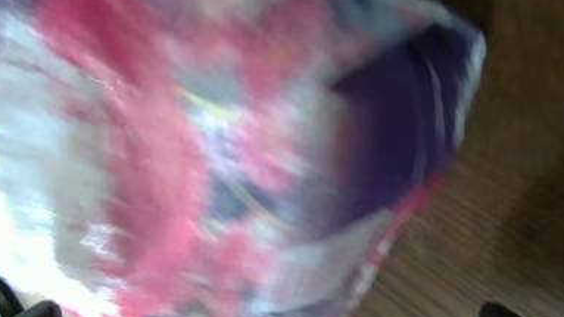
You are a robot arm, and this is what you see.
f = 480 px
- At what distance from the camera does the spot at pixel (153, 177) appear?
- 7.5 cm.
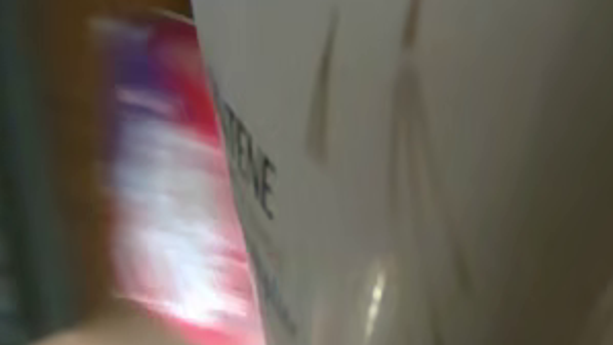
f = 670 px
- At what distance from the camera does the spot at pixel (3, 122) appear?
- 46.8 cm.
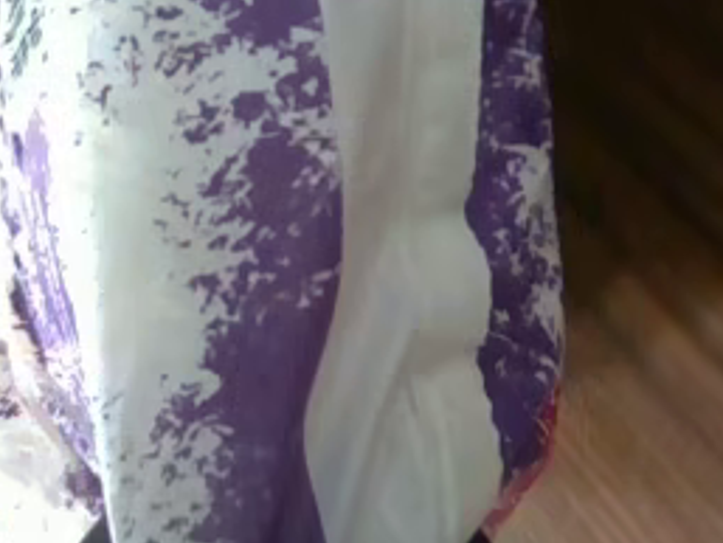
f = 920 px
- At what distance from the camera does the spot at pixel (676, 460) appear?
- 12.6 cm.
